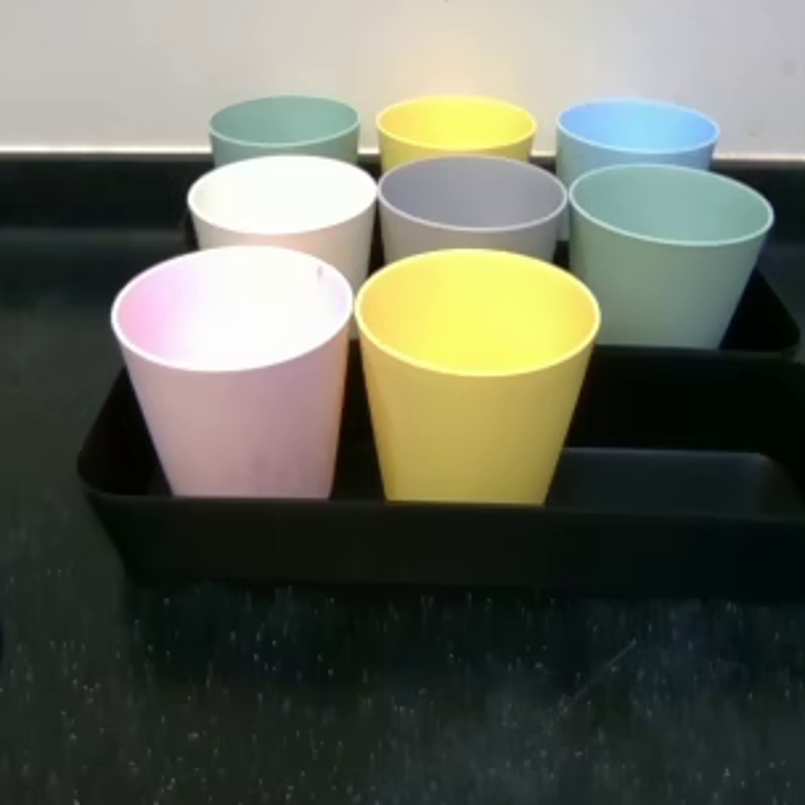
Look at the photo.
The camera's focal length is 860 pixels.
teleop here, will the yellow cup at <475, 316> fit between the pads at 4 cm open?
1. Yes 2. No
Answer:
2.
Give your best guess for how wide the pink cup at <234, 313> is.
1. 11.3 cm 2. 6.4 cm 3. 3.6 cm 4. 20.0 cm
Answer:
2.
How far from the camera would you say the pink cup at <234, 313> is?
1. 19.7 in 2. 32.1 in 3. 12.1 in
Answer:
3.
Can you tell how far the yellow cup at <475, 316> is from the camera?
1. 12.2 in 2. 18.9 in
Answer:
1.
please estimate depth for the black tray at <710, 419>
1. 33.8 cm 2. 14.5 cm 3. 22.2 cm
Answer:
1.
